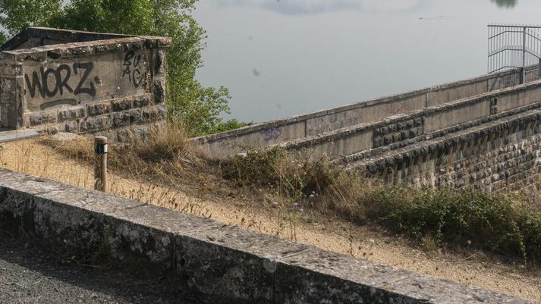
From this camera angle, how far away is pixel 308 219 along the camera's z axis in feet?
26.2

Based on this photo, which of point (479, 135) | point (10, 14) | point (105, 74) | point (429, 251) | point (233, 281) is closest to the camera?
point (233, 281)

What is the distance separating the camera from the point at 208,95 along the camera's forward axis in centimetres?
4466

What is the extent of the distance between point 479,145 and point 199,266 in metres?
14.4

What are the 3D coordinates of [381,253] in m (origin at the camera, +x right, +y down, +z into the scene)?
(0.89, 0.82, 7.23)

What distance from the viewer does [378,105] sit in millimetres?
17645

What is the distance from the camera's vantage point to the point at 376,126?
15.3 metres

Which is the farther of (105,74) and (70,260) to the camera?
(105,74)

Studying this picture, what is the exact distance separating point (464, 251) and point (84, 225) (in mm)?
3856

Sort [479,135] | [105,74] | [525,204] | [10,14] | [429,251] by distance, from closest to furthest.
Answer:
[429,251], [525,204], [105,74], [479,135], [10,14]

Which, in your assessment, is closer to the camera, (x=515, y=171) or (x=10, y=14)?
(x=515, y=171)

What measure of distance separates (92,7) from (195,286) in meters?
28.7

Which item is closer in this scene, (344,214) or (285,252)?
(285,252)

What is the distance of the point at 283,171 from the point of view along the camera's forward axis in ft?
29.7

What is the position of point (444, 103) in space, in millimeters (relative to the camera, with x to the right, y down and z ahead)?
(3772, -1061, 19465)

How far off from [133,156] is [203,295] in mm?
5224

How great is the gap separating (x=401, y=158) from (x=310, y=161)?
5852mm

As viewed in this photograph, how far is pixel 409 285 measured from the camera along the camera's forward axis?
12.6 feet

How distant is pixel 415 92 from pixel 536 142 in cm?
328

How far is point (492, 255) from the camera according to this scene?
7.61 meters

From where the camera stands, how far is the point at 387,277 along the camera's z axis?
3.94 metres

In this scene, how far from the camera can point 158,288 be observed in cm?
444

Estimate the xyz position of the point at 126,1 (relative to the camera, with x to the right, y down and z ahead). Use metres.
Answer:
(-5.23, -5.48, 31.76)
